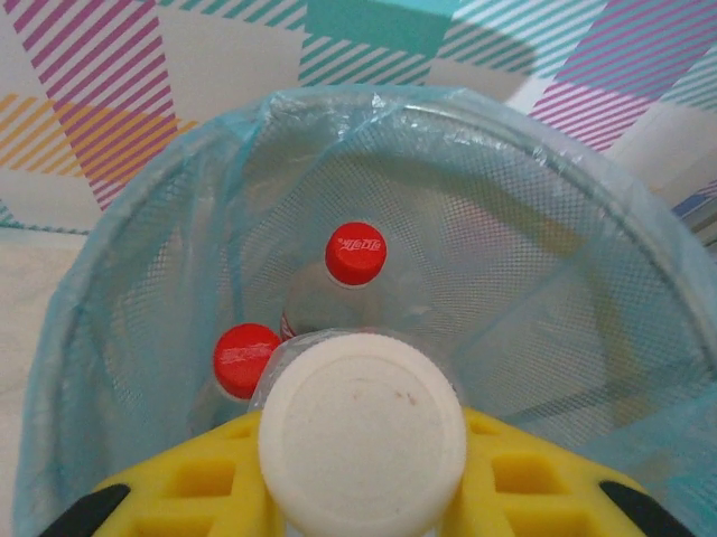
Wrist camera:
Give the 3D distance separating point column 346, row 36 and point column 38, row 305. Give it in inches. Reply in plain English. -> I get 14.4 inches.
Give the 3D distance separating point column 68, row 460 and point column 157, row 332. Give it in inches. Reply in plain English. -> I get 2.1 inches.
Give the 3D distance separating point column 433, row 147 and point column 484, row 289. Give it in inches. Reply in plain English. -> I get 4.5 inches.
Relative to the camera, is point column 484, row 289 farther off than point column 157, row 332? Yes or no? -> yes
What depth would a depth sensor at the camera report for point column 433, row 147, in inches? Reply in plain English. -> Close to 9.3 inches.
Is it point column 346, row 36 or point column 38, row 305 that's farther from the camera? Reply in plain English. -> Probably point column 38, row 305.
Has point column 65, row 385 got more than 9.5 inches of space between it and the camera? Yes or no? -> no
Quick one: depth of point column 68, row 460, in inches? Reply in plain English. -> That's 5.0 inches.
